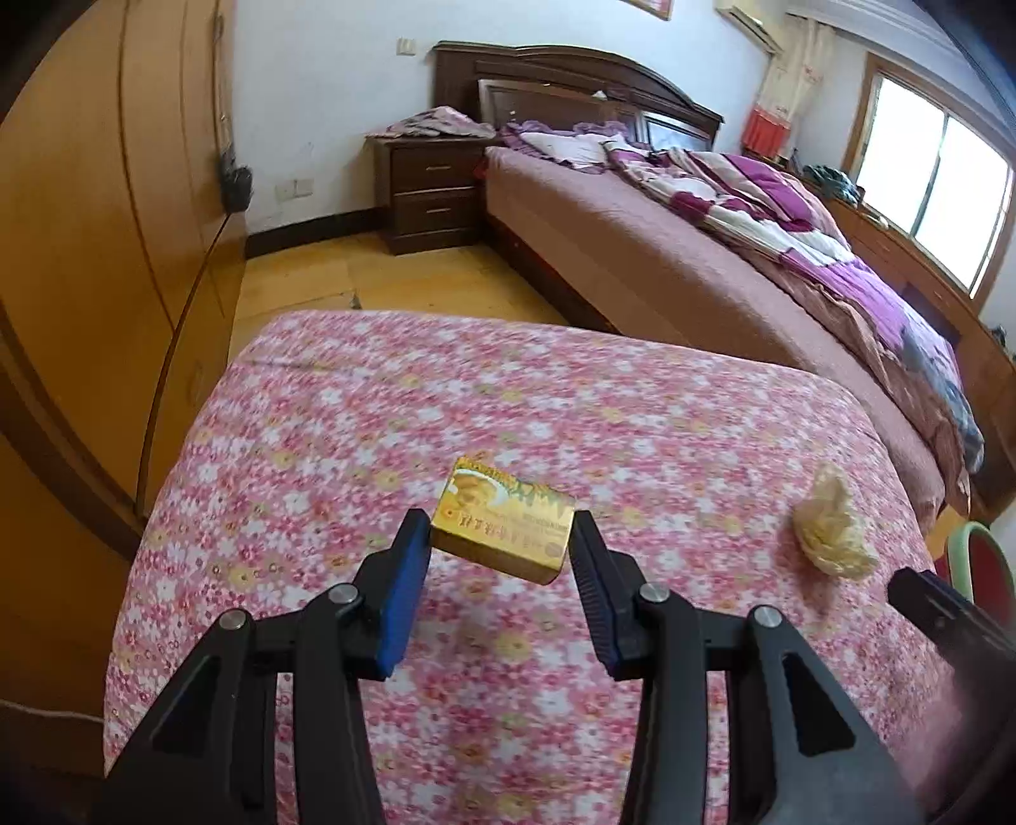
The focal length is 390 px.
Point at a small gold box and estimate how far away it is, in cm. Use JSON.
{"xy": [509, 525], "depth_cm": 10.9}
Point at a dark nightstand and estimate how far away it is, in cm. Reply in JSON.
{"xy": [428, 190], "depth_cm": 137.4}
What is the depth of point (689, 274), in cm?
76.7
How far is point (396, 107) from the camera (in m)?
1.292
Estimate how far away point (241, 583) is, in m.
0.133
